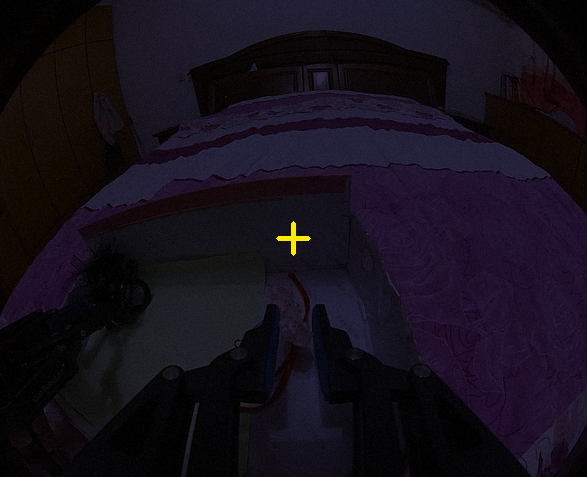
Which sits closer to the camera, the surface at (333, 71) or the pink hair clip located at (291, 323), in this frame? The pink hair clip located at (291, 323)
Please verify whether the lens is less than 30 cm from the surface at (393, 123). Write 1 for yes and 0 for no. 0
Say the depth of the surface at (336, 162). 35.2 cm
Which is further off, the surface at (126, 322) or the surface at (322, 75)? The surface at (322, 75)
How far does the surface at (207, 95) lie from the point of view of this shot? 138.5 cm
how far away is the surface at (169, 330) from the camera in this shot 15.7 cm
